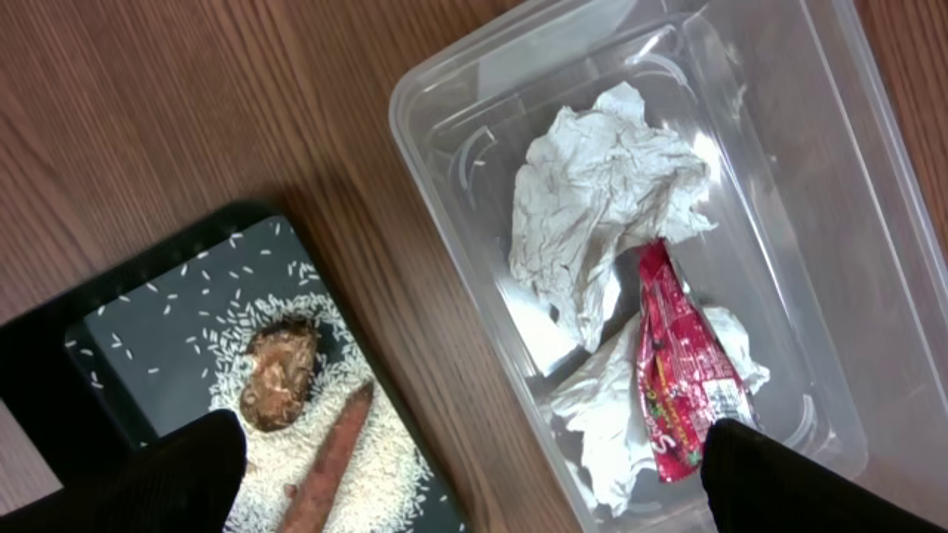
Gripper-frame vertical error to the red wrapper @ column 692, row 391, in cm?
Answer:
Go 11 cm down.
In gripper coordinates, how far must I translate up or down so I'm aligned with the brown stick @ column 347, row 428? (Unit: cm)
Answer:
The gripper should go 15 cm down.
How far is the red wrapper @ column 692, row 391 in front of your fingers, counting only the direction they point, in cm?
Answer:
About 14 cm along the axis.
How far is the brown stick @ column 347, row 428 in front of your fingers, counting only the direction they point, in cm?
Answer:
About 15 cm along the axis.
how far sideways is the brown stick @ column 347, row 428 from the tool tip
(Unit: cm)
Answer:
Should be 8 cm to the left.
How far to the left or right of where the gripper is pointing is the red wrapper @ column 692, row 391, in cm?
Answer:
About 12 cm to the right, I think.
